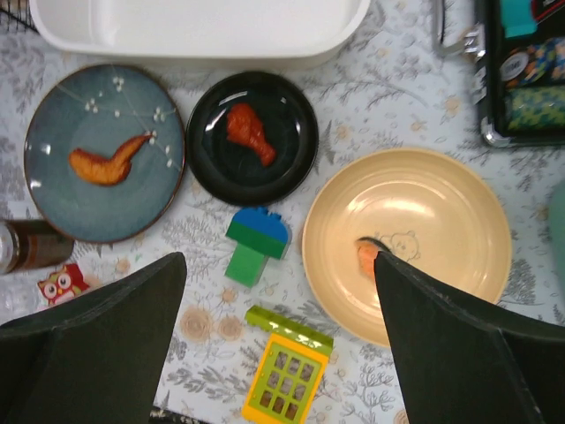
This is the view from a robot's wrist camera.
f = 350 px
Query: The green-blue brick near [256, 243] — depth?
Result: 361 millimeters.
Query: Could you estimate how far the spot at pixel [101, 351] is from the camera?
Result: 81 millimeters.
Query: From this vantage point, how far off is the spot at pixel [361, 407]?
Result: 371 millimeters.
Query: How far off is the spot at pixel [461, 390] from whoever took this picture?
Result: 78 millimeters.
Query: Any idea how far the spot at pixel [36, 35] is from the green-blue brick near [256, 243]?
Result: 406 millimeters.
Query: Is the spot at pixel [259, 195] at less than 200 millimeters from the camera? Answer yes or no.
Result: No.
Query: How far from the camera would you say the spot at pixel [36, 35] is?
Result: 450 millimeters.
